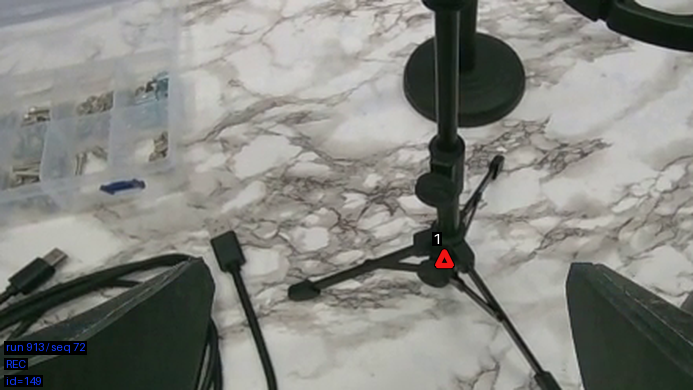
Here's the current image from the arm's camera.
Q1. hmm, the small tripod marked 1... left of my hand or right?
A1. From what I can see, right.

